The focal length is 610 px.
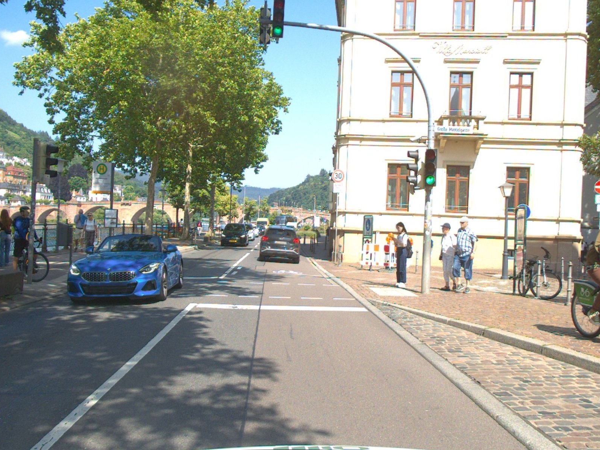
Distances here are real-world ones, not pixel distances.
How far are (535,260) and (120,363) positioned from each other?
11668mm

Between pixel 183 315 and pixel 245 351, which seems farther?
pixel 183 315

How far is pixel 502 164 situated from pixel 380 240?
6374 mm

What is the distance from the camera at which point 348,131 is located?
28518 mm

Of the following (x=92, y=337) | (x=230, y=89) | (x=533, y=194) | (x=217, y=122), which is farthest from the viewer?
(x=217, y=122)

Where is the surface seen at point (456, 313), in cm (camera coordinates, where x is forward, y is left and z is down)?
(1014, -260, 141)

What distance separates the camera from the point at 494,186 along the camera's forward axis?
91.4 ft

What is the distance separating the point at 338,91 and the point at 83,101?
15.8m

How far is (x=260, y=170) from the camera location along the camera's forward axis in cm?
6115

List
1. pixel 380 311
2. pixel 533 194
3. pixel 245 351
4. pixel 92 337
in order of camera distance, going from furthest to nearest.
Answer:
pixel 533 194 → pixel 380 311 → pixel 92 337 → pixel 245 351

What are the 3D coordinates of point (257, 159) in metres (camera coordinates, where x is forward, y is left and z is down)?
(49.61, 3.51, -5.10)

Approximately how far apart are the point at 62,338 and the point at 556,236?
2426cm

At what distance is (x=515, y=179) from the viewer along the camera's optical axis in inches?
1100

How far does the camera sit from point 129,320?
9.74 metres

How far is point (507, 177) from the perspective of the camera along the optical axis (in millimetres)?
27885

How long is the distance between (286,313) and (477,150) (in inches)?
772

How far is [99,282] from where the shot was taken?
37.9 ft

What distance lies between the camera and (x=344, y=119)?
28.6m

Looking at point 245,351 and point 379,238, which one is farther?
point 379,238

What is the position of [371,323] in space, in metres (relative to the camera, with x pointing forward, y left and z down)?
(9.75, -1.15, 1.51)

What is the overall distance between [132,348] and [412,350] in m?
3.47

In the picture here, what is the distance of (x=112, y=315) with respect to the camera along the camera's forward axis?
1008cm

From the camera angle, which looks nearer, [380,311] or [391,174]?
[380,311]
